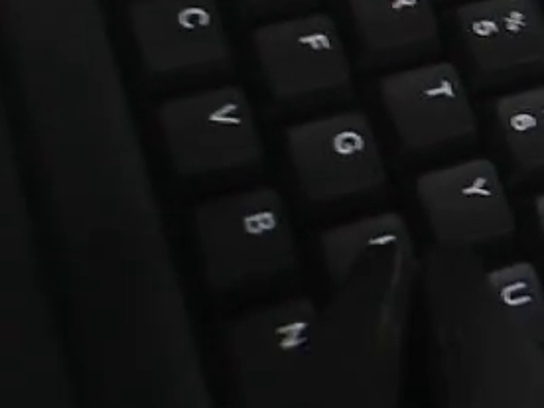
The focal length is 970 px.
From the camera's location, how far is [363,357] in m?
0.089

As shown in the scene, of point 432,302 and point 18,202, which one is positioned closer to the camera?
point 432,302

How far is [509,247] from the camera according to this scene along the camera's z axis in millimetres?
165

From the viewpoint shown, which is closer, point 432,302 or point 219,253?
point 432,302

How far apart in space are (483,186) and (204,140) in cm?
4.8

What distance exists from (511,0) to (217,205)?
67mm

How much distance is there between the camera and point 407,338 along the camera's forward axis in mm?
99

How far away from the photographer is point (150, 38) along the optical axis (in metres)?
0.167

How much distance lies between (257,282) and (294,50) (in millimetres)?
41

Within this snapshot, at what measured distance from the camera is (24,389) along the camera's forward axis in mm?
155

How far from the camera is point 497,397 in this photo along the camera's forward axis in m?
0.080

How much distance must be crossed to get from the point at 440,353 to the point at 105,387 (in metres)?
0.076

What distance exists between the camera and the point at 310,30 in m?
0.170

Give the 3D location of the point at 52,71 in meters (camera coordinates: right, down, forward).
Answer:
(-0.036, -0.022, 0.165)

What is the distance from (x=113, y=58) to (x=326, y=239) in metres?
0.047

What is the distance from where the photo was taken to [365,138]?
0.166 m

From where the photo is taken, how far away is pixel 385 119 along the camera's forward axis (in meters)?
0.168

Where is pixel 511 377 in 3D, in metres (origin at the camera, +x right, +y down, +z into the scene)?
(0.021, 0.015, 0.084)

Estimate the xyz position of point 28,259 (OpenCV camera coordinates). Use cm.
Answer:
(-3.7, 0.8, 15.9)

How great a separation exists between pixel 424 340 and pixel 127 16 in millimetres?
90
